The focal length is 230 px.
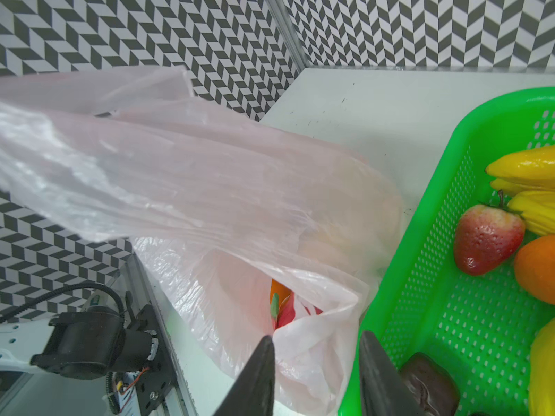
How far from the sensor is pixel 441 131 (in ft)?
1.21

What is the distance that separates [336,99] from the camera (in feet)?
1.90

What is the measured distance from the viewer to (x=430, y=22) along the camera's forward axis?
0.41m

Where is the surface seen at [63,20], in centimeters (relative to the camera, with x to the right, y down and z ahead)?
(-39.0, -32.3, 49.9)

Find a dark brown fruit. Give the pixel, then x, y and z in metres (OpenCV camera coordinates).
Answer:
(427,378), at (0.137, 0.146, 0.192)

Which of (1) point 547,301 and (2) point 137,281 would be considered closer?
(1) point 547,301

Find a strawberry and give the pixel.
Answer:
[485, 238]

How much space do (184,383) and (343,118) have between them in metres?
0.57

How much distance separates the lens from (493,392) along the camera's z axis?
0.19 metres

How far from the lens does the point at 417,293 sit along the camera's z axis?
224 millimetres

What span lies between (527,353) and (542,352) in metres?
0.05

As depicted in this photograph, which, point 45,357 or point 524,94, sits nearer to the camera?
point 524,94

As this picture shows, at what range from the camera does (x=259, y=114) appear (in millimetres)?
771

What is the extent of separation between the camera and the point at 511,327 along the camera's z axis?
20.3 centimetres

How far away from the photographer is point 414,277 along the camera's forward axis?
212 mm

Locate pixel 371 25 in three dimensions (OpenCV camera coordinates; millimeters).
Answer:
(209, -374, 502)

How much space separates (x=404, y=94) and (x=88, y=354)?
674mm

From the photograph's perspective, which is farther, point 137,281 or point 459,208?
point 137,281
